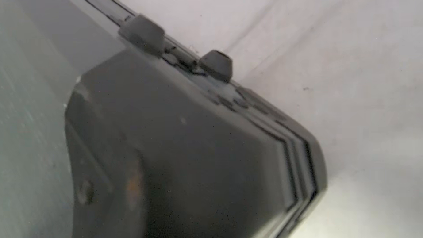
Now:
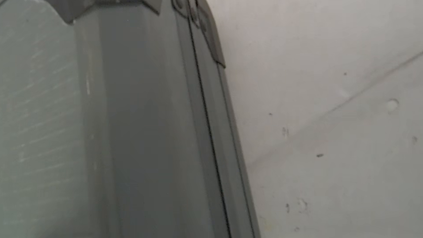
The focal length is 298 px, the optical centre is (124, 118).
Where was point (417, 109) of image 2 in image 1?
out of view
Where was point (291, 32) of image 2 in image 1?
out of view
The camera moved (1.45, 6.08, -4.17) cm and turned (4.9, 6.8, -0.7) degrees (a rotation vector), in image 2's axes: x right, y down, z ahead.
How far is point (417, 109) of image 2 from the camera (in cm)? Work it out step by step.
Match in image 1: out of view, so can't triangulate
Depth by eye ≈ 12.1 cm
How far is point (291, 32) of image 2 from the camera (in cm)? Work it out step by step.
Match in image 1: out of view, so can't triangulate
Depth by eye ≈ 15.4 cm
